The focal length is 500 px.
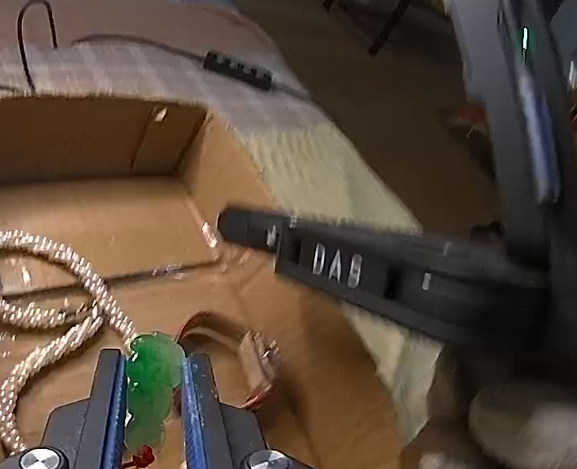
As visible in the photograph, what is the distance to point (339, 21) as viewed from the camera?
6.214ft

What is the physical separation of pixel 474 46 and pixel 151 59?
37.1 centimetres

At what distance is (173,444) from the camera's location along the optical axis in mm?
220

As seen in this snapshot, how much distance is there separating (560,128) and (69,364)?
0.225 m

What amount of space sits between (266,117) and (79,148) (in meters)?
0.215

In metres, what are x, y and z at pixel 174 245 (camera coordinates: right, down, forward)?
(-0.069, 0.007, 0.297)

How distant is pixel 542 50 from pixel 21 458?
14.8 cm

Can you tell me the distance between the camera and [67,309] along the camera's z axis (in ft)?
0.758

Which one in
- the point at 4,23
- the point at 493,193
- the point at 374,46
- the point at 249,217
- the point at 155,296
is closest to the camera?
the point at 249,217

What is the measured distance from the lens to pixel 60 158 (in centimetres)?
27.3

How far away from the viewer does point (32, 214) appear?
0.836 feet

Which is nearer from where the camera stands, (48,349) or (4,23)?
(48,349)

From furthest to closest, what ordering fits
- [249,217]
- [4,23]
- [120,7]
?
[120,7], [4,23], [249,217]

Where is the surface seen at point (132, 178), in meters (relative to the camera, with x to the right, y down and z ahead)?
(-0.102, -0.037, 0.313)

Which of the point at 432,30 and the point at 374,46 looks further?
the point at 432,30

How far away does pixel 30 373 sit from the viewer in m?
0.200

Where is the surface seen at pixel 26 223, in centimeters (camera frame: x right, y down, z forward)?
(-14.5, -0.7, 24.9)

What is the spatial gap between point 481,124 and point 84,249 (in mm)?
1622

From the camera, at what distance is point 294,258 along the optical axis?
14.2 cm

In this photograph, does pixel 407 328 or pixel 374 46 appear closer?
pixel 407 328

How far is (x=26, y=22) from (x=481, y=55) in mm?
414

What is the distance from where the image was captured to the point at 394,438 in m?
0.225

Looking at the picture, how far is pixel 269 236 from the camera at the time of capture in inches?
7.68
